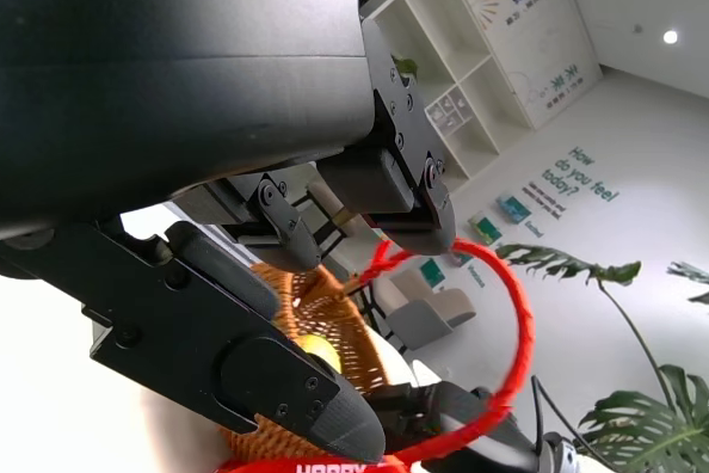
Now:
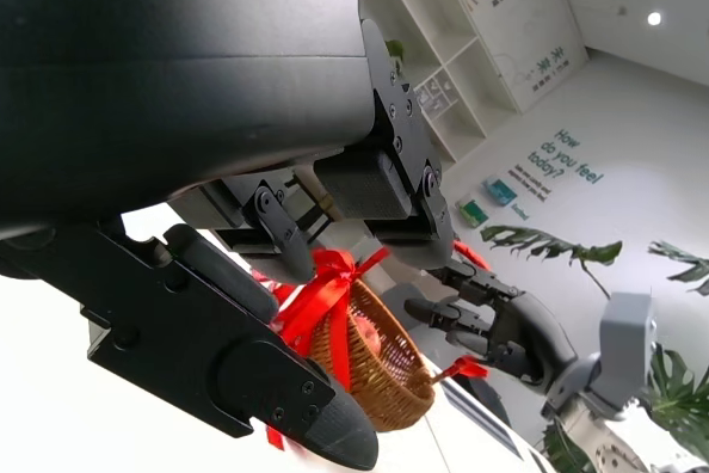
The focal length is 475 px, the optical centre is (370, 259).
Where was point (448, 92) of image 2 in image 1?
[461, 109]
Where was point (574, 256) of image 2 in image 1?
[591, 275]
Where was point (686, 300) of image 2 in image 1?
[707, 321]
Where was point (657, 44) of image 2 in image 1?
[672, 62]
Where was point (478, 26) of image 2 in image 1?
[492, 44]
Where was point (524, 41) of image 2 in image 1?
[538, 59]
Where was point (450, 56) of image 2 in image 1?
[464, 74]
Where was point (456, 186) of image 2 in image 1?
[469, 203]
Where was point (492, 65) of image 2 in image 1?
[506, 82]
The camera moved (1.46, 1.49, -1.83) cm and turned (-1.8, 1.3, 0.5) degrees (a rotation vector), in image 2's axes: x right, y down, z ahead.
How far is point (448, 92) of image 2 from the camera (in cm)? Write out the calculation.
In image 1: (461, 109)
Lens distortion: small
With the camera's turn undone = (461, 109) rotated by (1.8, -1.3, -0.5) degrees = (449, 92)
Parallax in x = 449 - 448 = 1 px, too small to triangulate
Depth ≈ 416.3 cm
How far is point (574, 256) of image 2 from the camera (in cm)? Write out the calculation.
In image 1: (591, 275)
Lens distortion: small
With the camera's turn undone = (591, 275) rotated by (1.8, -1.3, -0.5) degrees = (578, 258)
Parallax in x = 578 - 574 = 4 px, too small to triangulate
Depth ≈ 208.2 cm
